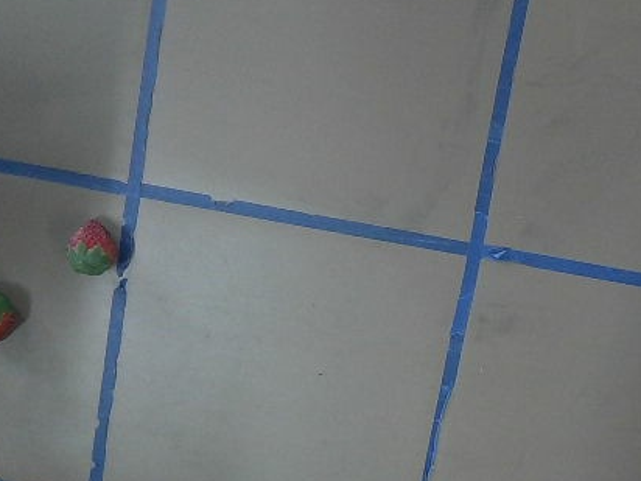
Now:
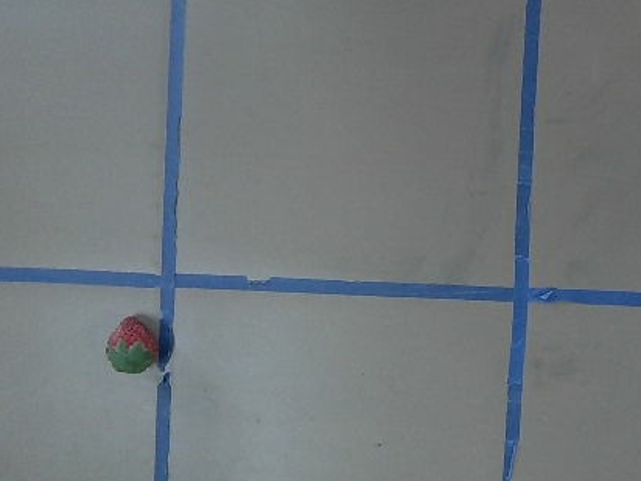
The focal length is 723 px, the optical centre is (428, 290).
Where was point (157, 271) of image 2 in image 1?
[124, 179]
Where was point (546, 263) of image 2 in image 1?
[504, 223]
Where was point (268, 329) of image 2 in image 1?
[226, 249]
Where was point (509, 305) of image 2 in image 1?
[462, 259]
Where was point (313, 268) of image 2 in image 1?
[277, 196]
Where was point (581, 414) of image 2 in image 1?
[516, 371]
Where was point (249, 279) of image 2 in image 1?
[213, 199]
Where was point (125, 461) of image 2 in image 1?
[75, 357]
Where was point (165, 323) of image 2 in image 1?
[127, 230]
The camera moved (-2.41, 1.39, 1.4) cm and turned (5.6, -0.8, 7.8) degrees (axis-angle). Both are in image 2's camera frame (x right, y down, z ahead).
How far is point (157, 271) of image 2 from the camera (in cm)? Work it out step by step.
In image 1: (124, 179)
Lens distortion: small
With the camera's turn undone = (124, 179) rotated by (-5.6, 0.8, -7.8) degrees = (131, 292)
Disparity in x = 131 - 157 = -26 px
Pixels from centre = 131 - 428 = -297 px
Depth = (focal length * move right - pixels from centre * move ahead) / disparity = (723 * (-2.41) - (-297) * 1.4) / (-26) = (-1742.43 - (-415.8)) / (-26) = -1326.63 / (-26) = 51.0 cm
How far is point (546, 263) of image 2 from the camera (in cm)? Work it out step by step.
In image 1: (504, 223)
Lens distortion: small
With the camera's turn undone = (504, 223) rotated by (-5.6, 0.8, -7.8) degrees = (509, 283)
Disparity in x = 509 - 546 = -37 px
Pixels from centre = 509 - 428 = 81 px
Depth = (focal length * move right - pixels from centre * move ahead) / disparity = (723 * (-2.41) - 81 * 1.4) / (-37) = (-1742.43 - 113.4) / (-37) = -1855.83 / (-37) = 50.2 cm
